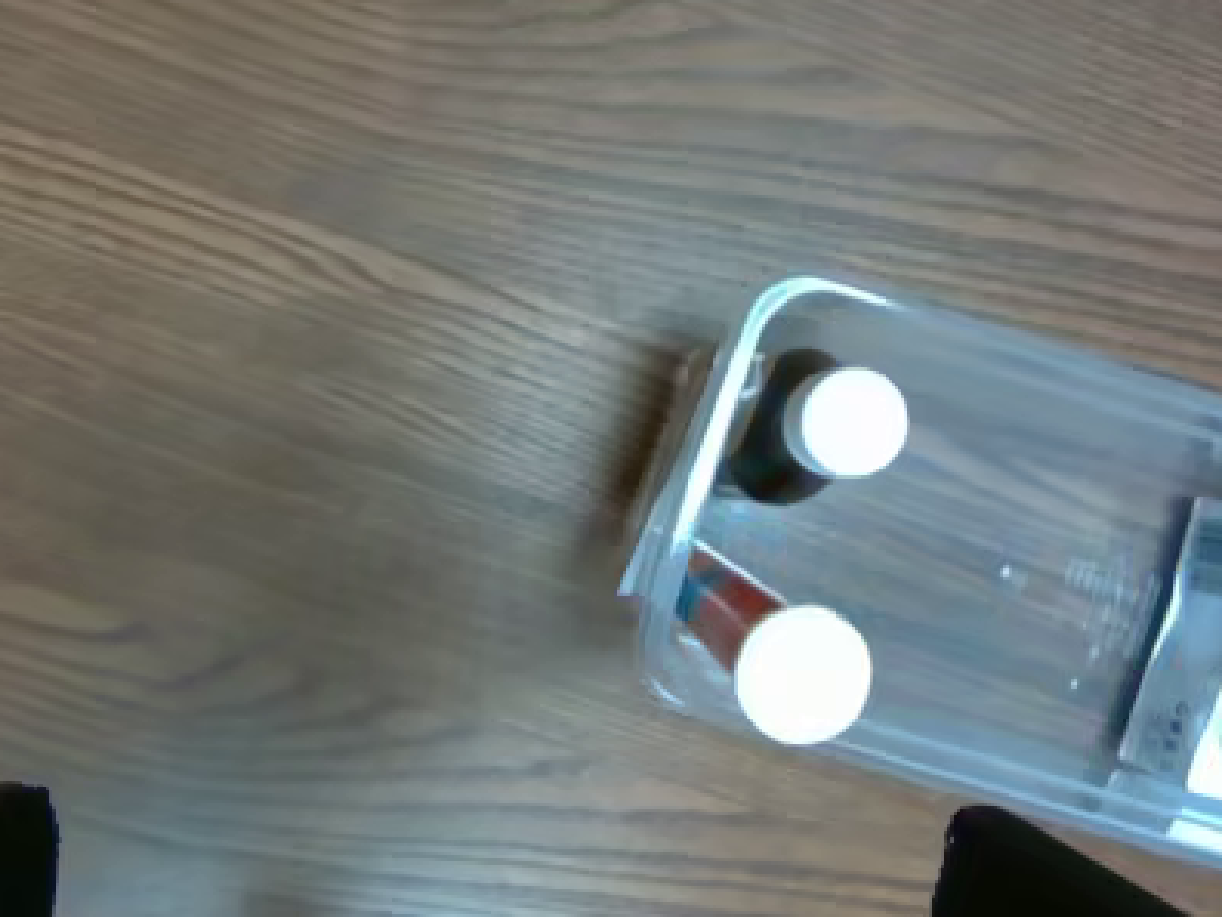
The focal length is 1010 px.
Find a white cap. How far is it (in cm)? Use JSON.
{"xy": [803, 671], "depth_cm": 24.7}
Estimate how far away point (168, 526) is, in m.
0.377
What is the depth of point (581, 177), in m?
0.377
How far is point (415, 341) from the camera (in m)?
0.377
